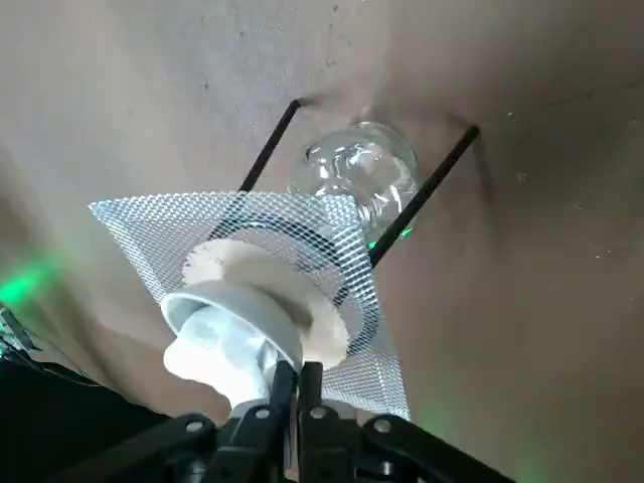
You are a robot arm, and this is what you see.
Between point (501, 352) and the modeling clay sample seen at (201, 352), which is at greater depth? point (501, 352)
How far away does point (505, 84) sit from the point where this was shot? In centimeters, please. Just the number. 19.3
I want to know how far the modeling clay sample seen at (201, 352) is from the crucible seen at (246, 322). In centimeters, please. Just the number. 2.5
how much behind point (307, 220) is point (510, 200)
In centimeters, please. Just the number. 9.7
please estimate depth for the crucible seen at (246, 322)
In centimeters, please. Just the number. 14.0
